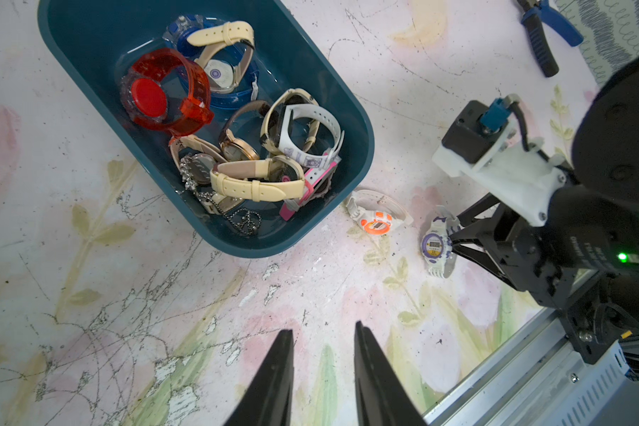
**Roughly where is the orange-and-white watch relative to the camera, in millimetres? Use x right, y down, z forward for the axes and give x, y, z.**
[55, 12, 235]

